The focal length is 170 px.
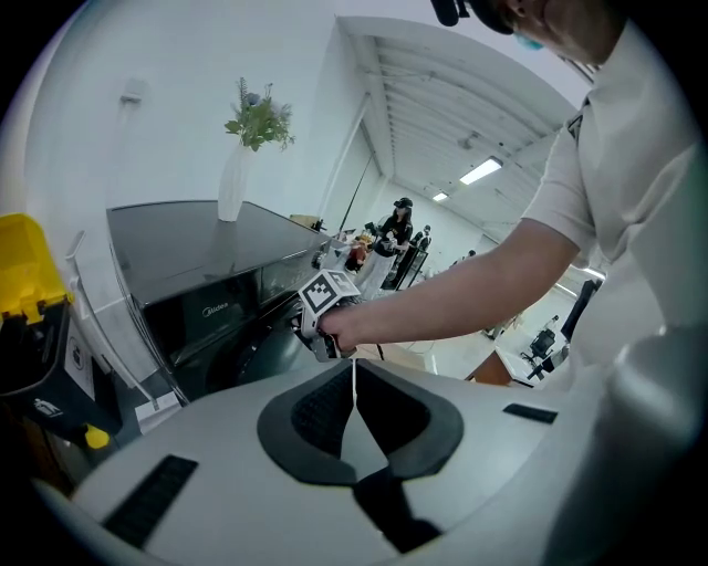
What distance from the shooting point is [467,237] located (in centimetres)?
423.8

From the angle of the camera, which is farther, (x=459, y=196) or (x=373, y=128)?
(x=459, y=196)

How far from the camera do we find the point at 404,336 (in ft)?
0.80

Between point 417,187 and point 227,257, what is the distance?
5.34m

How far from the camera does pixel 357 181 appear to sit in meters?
3.19

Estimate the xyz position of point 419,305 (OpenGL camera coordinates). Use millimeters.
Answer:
(95, -34, -226)

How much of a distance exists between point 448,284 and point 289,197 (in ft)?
5.08

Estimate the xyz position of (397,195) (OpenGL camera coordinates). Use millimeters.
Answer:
(1349, 2615, -4609)

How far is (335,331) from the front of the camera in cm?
28.2

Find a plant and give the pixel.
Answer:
(260, 116)

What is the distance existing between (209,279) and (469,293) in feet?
1.19

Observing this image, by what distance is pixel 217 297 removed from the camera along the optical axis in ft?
0.71

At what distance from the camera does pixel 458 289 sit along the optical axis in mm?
200

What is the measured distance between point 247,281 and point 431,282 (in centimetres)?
30.5

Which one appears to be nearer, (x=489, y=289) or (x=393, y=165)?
(x=489, y=289)

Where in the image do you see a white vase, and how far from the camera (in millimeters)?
(229, 182), 339 millimeters

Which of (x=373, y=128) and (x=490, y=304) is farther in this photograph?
(x=373, y=128)

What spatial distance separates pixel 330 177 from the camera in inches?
73.62

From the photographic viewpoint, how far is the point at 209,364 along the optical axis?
0.799 feet
